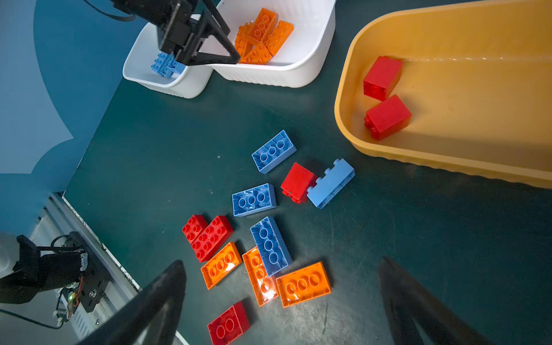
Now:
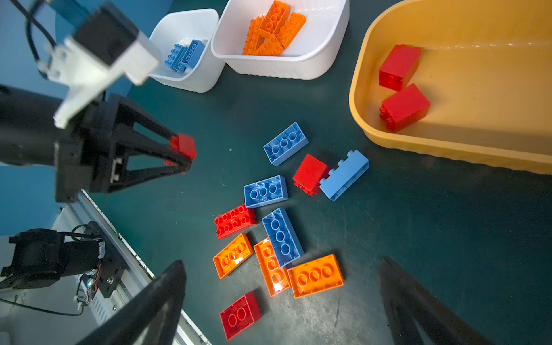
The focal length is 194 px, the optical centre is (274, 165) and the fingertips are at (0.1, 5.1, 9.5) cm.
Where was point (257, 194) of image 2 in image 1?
[245, 203]
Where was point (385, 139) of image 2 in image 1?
[369, 149]
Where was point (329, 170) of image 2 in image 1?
[316, 179]
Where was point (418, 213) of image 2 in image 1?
[402, 220]
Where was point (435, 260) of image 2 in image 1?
[418, 266]
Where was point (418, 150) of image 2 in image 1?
[401, 159]
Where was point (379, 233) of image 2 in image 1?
[365, 240]
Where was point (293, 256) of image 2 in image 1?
[282, 264]
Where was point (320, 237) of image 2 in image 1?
[308, 244]
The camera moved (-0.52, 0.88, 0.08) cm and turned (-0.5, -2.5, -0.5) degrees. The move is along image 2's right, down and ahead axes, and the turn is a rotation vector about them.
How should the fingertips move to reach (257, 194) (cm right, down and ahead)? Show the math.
In image 1: (245, 203)
Lens distortion: small
With the camera's turn undone = (245, 203) rotated by (0.5, 2.5, 0.5) degrees = (253, 201)
Shift in y = 201 - 194 = 7 px, too small to triangulate
Depth ≈ 29.9 cm
Right of the camera ≈ -2.6 cm
Down from the camera ≈ 4.2 cm
Offset = (right, down, depth) - fingertips = (-2.6, 4.2, 29.9) - (0.1, 5.1, 9.5) = (-2.7, -0.9, 20.4) cm
Between the fingers? no
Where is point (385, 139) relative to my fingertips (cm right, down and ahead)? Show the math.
In image 1: (369, 149)
Lens distortion: small
With the camera's turn undone = (369, 149) rotated by (0.5, 2.5, 0.5) degrees = (380, 148)
Shift in y = 148 - 139 = 9 px, too small to triangulate
Depth ≈ 21.1 cm
Right of the camera = (x - centre x) * depth / focal length = (385 - 274) * 21.1 / 194 = 12.1 cm
Down from the camera = (y - centre y) * depth / focal length = (139 - 165) * 21.1 / 194 = -2.8 cm
Offset = (right, down, depth) - fingertips = (12.1, -2.8, 21.1) - (0.1, 5.1, 9.5) = (12.0, -7.9, 11.6) cm
Between the fingers? no
